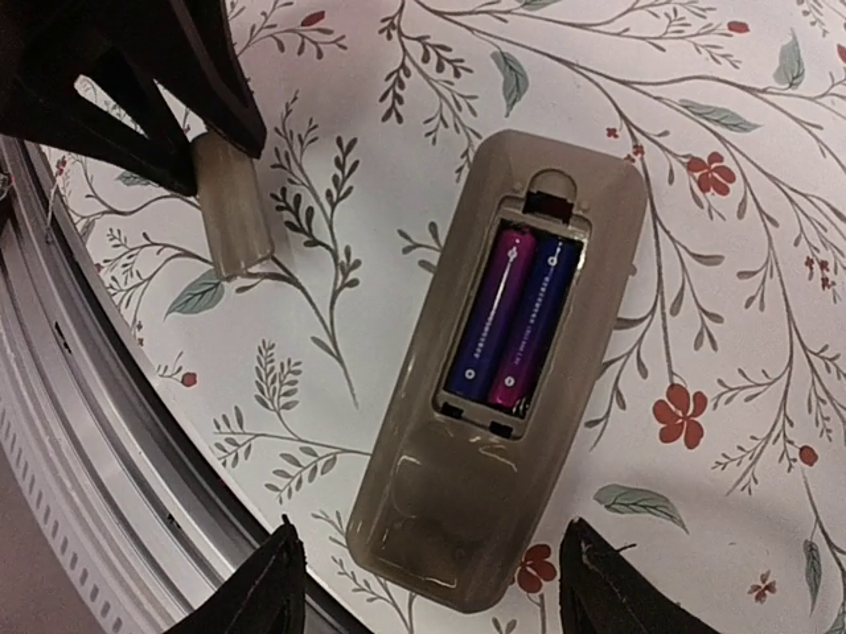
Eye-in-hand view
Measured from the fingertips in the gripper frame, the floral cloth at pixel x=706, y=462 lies 80 mm to the right, 2 mm up and 17 mm forward.
